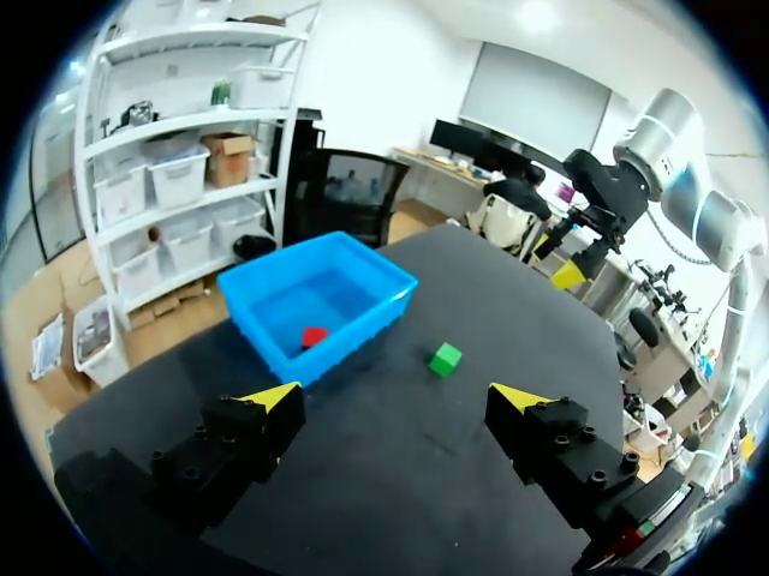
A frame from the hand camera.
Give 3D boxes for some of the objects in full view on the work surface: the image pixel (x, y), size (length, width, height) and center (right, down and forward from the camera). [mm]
1. green cube: [446, 360], [31, 30, 28], [82, 102, 332] mm

